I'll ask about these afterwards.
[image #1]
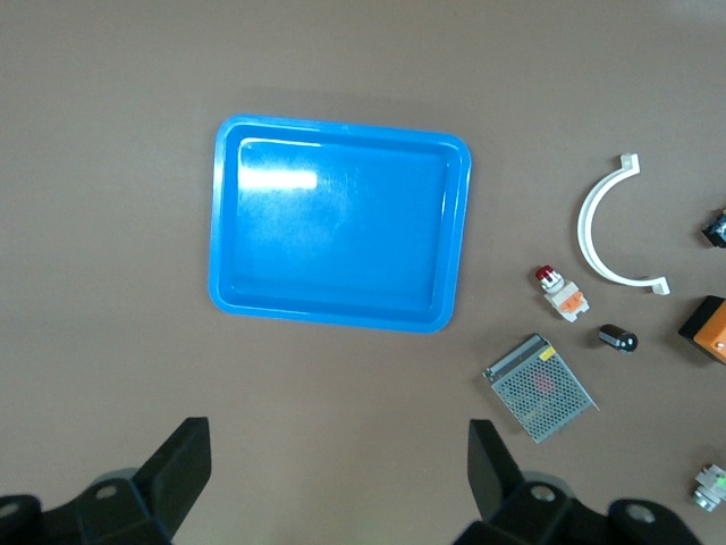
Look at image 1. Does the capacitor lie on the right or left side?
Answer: Right
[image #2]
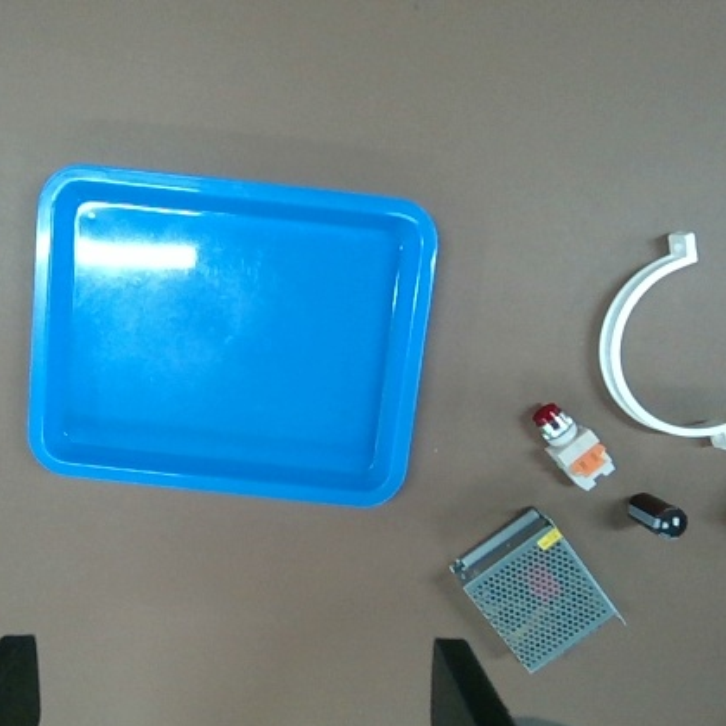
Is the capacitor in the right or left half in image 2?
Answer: Right
